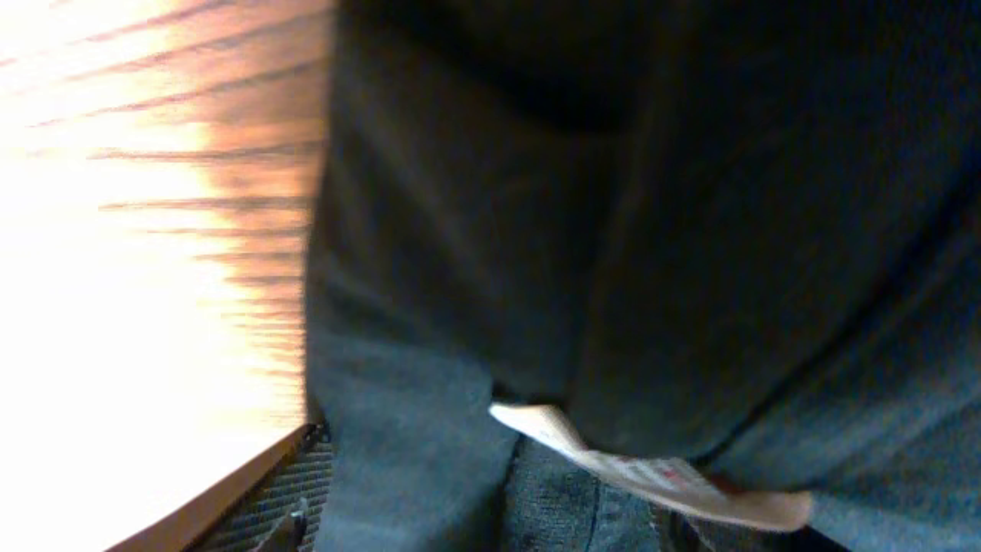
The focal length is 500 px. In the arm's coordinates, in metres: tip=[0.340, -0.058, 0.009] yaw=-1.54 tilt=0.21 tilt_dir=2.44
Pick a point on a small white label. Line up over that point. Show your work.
Small white label: at (662, 480)
Spot straight below the gripper: (494, 416)
Offset right in the picture ≈ 0.033 m
Offset up in the picture ≈ 0.000 m
Picture right, in the arm's axes = (cos(yaw), sin(yaw)) = (cos(-1.54), sin(-1.54)) = (0.031, -1.000)
Picture up, in the arm's axes = (-sin(yaw), cos(yaw)) = (1.000, 0.031)
Move = offset right × picture right + offset up × picture up = 0.033 × (0.031, -1.000) + 0.000 × (1.000, 0.031) = (0.001, -0.033) m
Target = tip + move = (0.340, -0.058) + (0.001, -0.033) = (0.341, -0.091) m
Length of the move = √(0.001² + (-0.033)²) = 0.033 m
Already lined up (within 0.02 m)? 0.033 ≥ 0.02, so no
